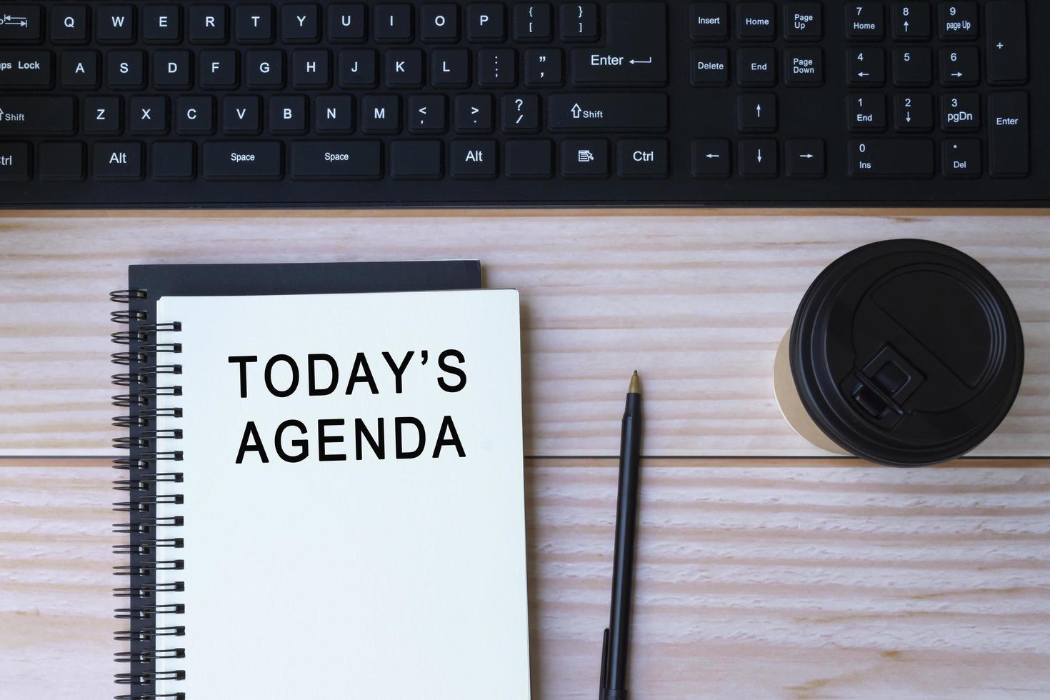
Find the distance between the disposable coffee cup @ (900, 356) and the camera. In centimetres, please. 39.7 centimetres
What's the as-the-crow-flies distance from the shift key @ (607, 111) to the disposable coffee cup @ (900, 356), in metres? 0.154 metres
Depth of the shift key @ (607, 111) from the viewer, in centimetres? 44.1 centimetres
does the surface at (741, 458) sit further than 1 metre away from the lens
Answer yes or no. no
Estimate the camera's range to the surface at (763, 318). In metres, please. 0.450 metres
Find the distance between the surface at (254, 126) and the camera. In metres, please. 0.439 metres
